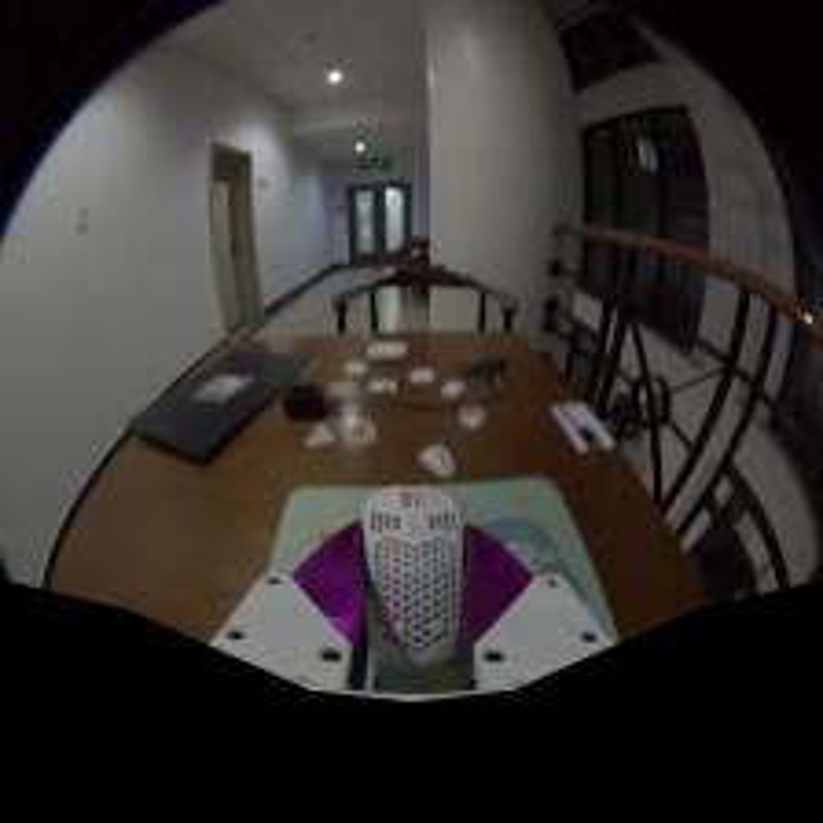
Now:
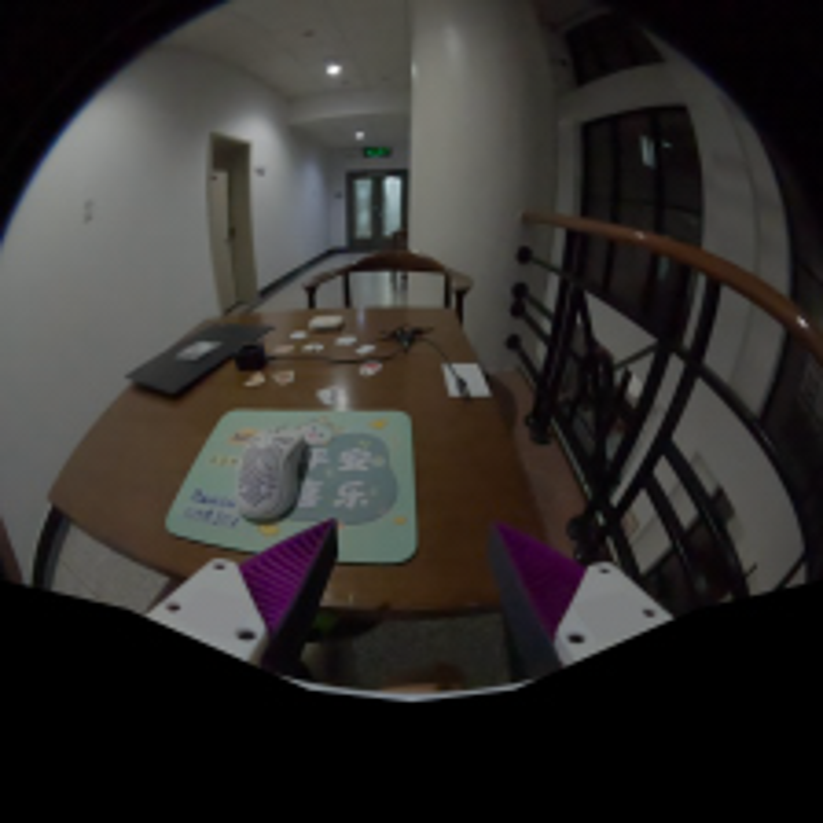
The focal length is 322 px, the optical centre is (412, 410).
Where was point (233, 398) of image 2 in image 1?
[295, 467]
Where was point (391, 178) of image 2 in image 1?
[391, 190]
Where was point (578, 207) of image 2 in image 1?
[583, 214]
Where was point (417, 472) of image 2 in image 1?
[592, 562]
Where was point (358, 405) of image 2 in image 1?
[480, 472]
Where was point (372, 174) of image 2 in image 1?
[373, 187]
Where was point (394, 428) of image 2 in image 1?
[545, 504]
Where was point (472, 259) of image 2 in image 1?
[503, 273]
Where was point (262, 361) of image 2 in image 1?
[322, 408]
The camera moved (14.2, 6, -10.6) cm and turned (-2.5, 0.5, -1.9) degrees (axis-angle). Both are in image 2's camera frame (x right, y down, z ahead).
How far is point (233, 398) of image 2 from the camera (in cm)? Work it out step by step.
Match in image 1: (295, 467)
Lens distortion: too large to triangulate
Depth ≈ 43.9 cm
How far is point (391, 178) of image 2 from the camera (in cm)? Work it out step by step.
Match in image 1: (391, 190)
Lens distortion: too large to triangulate
Depth ≈ 554.3 cm
